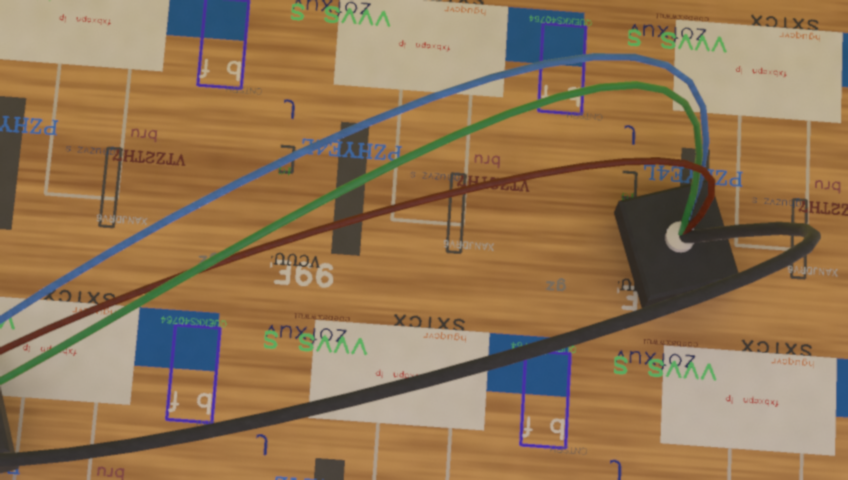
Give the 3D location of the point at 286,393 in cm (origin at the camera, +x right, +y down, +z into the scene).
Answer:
(-7.5, 8.3, 139.9)

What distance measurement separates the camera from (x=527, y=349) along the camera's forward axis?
119.4 centimetres

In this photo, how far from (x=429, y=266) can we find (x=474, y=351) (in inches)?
2.13

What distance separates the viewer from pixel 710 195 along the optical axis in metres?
1.35

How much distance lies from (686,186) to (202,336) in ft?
0.91

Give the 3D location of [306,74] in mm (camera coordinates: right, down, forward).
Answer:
(-66, -93, 1451)

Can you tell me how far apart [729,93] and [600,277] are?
133mm

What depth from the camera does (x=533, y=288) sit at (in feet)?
4.67

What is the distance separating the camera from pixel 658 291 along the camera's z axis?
1.40 metres

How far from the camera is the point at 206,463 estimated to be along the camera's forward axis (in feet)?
4.55

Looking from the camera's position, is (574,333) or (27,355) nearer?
(574,333)

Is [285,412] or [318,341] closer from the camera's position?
[285,412]

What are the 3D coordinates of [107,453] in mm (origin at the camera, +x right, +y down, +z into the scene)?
(-152, 102, 1235)

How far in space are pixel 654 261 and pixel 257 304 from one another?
0.716 feet

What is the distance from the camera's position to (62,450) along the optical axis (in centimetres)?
124.5

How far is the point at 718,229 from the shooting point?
54.10 inches

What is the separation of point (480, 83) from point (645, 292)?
0.778 feet

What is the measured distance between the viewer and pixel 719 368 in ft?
4.64

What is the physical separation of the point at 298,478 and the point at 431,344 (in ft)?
0.34

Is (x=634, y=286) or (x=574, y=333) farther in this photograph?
(x=634, y=286)

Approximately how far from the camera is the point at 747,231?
1350mm
